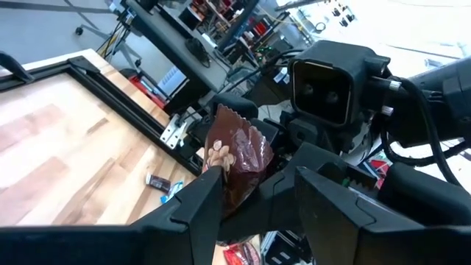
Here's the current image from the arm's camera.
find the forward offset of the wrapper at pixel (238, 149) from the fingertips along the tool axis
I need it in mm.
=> ~6 millimetres
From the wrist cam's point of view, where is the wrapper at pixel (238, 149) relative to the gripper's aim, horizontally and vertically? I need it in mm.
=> Left by 10 millimetres, up by 11 millimetres
